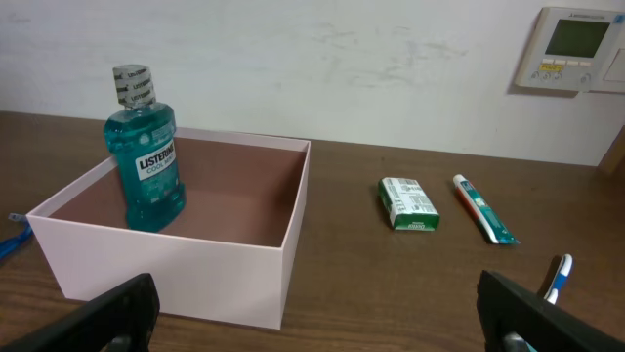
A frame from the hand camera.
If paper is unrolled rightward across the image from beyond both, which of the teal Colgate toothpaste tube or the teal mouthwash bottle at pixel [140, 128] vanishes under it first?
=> the teal mouthwash bottle
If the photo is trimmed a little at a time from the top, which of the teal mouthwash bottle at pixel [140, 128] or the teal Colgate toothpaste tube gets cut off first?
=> the teal mouthwash bottle
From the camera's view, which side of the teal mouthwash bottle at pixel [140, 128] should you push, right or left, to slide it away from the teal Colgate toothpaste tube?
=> right
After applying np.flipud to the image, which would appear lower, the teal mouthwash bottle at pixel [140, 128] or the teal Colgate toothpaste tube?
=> the teal mouthwash bottle
